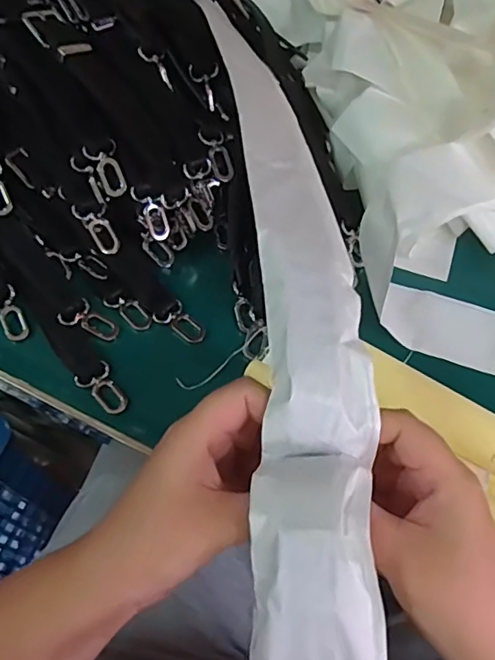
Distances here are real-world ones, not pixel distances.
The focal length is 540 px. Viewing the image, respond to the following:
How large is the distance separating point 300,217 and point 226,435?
12.6 cm

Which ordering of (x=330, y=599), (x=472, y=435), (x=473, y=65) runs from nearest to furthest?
(x=330, y=599), (x=472, y=435), (x=473, y=65)

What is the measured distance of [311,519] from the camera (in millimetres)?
223

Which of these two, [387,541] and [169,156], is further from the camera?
[169,156]

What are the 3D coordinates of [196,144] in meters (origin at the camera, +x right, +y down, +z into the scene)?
(-0.040, -0.146, 0.431)

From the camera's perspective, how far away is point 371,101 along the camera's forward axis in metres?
0.46

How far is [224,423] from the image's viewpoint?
262mm

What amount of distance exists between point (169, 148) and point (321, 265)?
202 millimetres

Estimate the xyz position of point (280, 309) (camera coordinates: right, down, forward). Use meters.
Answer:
(0.016, -0.010, 0.265)

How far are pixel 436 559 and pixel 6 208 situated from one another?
0.40 meters

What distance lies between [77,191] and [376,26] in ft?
0.96

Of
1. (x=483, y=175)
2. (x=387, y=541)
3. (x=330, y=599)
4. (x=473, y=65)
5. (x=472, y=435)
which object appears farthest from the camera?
(x=473, y=65)

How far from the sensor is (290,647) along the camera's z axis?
0.22 metres

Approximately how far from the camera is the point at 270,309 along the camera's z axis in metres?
0.27

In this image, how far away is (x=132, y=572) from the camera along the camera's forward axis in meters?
0.24

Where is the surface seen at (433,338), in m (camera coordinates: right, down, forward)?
(0.150, 0.007, 0.434)

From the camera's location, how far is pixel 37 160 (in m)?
0.44

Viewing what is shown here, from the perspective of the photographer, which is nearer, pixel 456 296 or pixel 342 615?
pixel 342 615

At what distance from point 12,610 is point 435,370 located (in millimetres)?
321

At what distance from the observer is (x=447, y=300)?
452 millimetres

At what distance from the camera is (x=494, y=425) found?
399mm

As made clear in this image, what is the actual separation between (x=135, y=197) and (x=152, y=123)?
0.06 metres

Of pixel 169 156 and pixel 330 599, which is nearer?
pixel 330 599
